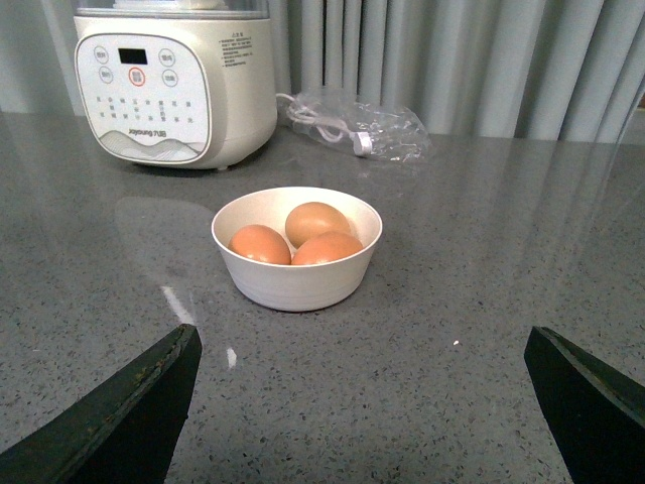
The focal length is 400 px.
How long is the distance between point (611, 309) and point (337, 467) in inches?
9.06

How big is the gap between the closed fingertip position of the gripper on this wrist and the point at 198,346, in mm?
40

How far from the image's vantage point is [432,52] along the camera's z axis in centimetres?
64.1

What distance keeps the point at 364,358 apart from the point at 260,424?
2.81 inches

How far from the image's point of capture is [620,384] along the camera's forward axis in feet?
0.25

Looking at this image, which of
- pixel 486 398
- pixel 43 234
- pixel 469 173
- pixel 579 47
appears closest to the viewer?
pixel 486 398

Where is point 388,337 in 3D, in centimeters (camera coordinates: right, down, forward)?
(4.1, 5.7, 25.4)

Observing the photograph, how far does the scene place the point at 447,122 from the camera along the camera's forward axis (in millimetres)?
687

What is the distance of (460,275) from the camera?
31.6 cm

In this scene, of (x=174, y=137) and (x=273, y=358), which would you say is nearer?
(x=273, y=358)

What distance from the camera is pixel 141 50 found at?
40.0cm

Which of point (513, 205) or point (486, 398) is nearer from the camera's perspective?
point (486, 398)

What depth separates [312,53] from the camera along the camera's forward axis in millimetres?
639

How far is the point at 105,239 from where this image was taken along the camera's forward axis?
358mm

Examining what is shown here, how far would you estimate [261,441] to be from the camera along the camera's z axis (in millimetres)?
191

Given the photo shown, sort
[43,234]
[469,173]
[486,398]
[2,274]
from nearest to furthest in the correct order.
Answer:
[486,398] < [2,274] < [43,234] < [469,173]

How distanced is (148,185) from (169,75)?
0.424ft

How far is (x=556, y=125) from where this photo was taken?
0.67 metres

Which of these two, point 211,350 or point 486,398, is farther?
point 211,350

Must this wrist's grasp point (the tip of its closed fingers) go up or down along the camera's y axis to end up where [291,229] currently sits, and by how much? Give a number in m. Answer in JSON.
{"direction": "up", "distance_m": 0.036}

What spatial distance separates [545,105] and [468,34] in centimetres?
17.8

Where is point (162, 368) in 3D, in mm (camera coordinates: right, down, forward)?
(-33, 25, 81)

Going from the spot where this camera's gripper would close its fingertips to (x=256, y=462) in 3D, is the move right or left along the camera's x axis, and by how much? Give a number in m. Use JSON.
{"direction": "left", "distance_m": 0.038}

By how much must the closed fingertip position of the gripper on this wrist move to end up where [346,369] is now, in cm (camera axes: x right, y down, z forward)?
(0.5, 4.8, 13.0)

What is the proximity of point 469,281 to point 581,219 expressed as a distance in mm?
193

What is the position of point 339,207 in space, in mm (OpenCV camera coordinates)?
(13, -32, 328)

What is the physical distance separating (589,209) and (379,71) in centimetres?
38.0
